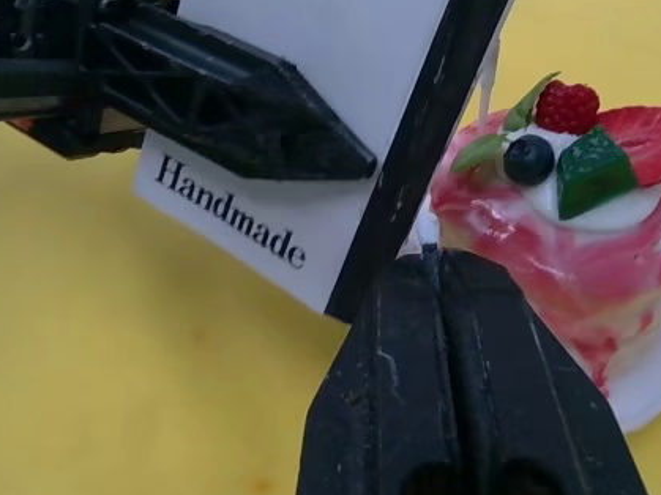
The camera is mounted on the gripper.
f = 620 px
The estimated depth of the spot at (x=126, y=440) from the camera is 21cm.
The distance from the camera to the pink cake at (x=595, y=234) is 16cm.
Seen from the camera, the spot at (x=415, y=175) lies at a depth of 13cm.
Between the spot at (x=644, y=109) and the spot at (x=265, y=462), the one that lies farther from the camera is the spot at (x=265, y=462).
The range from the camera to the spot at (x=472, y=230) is 17cm.
